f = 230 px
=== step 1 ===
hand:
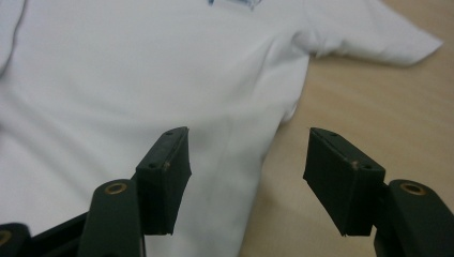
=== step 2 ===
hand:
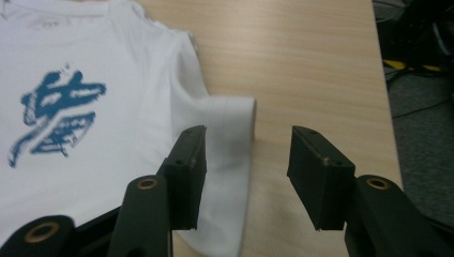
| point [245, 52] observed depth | 19.6 cm |
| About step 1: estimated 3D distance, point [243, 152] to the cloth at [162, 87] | 7.1 cm |
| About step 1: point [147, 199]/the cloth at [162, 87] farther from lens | the cloth at [162, 87] |
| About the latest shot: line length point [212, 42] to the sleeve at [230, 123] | 9.9 cm |
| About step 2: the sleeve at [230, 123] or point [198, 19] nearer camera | the sleeve at [230, 123] |
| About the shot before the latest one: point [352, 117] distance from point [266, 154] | 7.6 cm |
